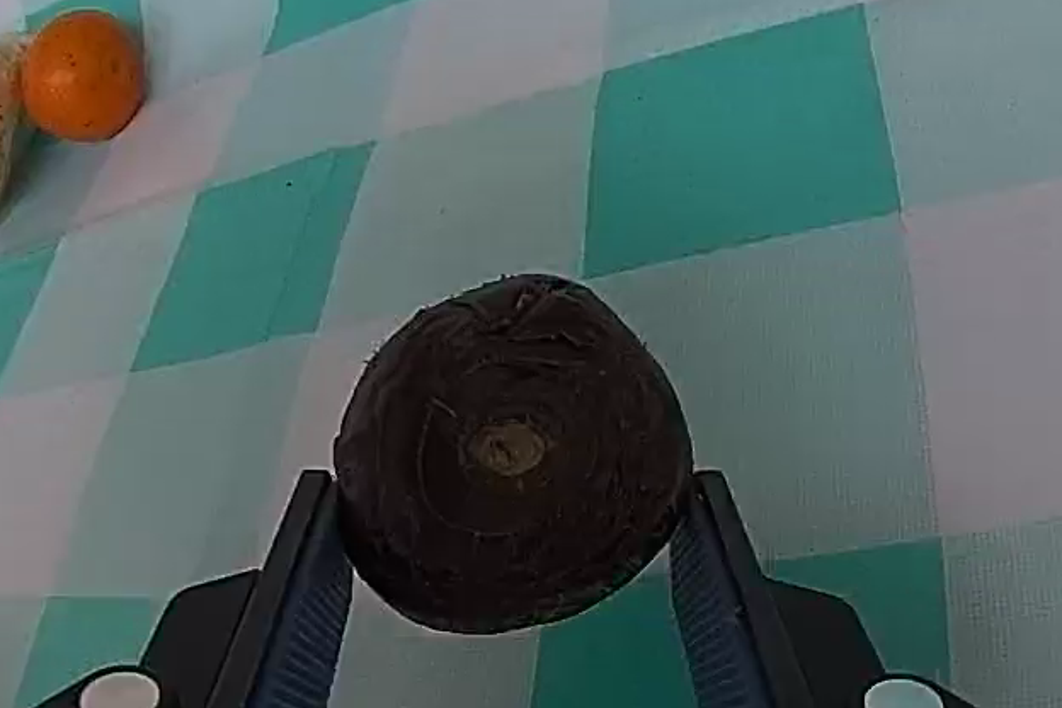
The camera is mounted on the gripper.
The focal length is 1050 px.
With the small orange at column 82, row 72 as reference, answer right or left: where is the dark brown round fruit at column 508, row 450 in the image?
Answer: Right.
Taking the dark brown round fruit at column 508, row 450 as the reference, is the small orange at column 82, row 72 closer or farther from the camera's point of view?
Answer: Farther.
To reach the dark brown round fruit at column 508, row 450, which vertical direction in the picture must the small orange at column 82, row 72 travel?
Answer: Down.
